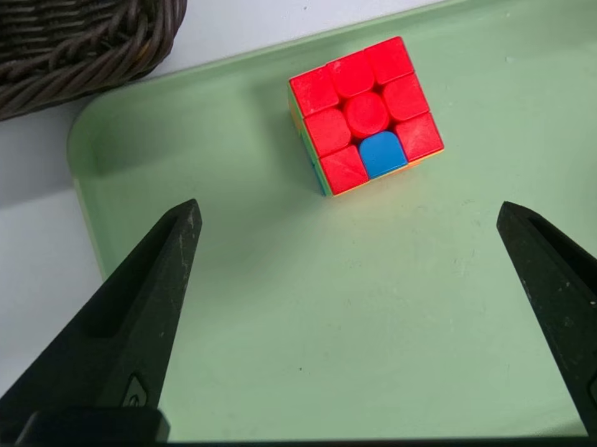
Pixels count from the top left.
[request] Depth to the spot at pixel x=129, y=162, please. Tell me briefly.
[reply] Roughly 0.237 meters from the viewpoint.
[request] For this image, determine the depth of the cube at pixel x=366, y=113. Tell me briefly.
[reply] 0.177 meters.
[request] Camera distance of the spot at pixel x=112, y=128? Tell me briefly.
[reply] Looks like 0.236 meters.
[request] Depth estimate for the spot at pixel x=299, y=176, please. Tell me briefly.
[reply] Estimated at 0.234 meters.
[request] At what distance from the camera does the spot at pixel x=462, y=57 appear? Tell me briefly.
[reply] 0.233 meters.
